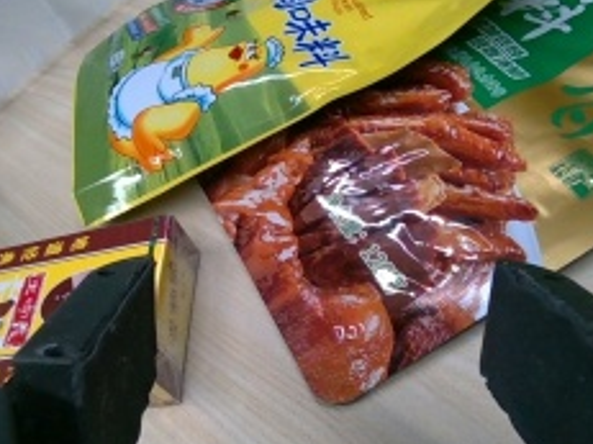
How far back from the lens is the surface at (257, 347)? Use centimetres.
17.2

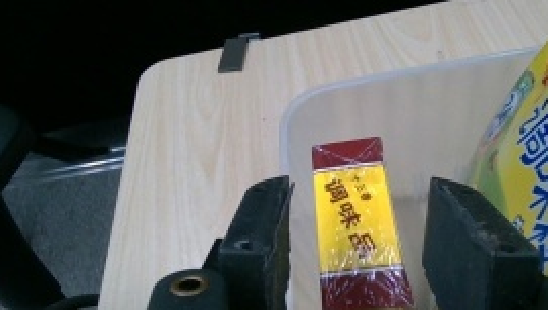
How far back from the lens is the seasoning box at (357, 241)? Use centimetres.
11.9

